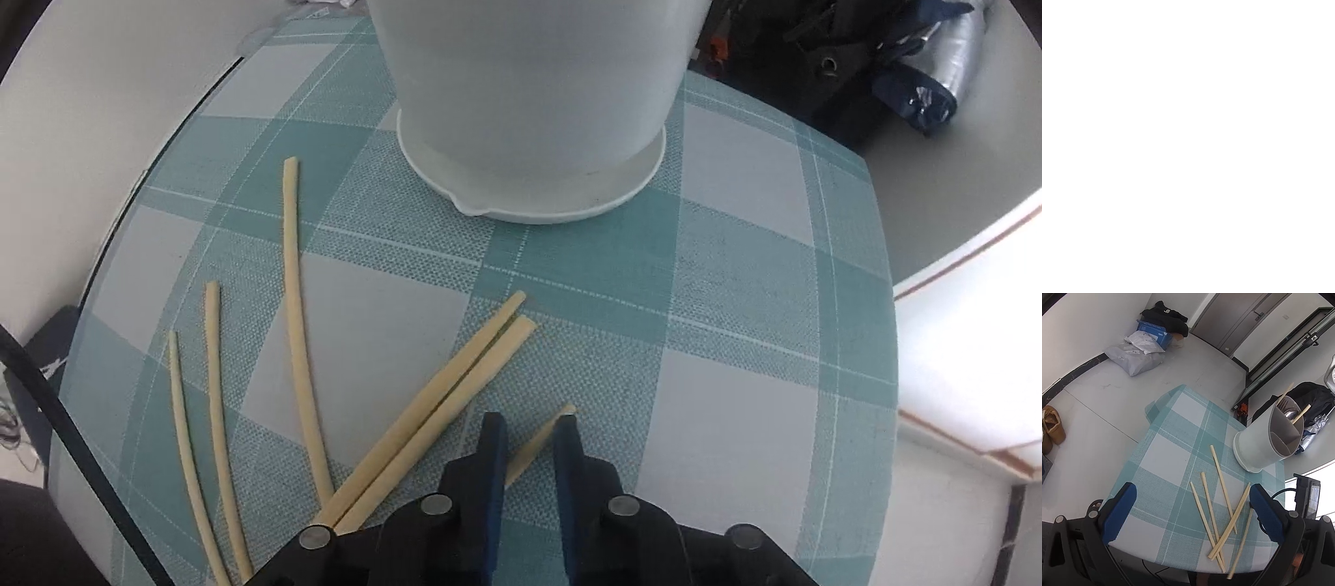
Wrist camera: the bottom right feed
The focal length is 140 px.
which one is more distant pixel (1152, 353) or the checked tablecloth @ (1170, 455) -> Pixel (1152, 353).
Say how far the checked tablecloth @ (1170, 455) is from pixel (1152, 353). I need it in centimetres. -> Around 97.4cm.
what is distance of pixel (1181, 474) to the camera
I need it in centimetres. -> Around 23.1cm.
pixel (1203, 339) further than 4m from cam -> No.
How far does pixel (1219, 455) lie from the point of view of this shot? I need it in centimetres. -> Around 29.4cm.
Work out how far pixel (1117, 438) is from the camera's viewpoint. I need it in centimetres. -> Around 61.7cm.
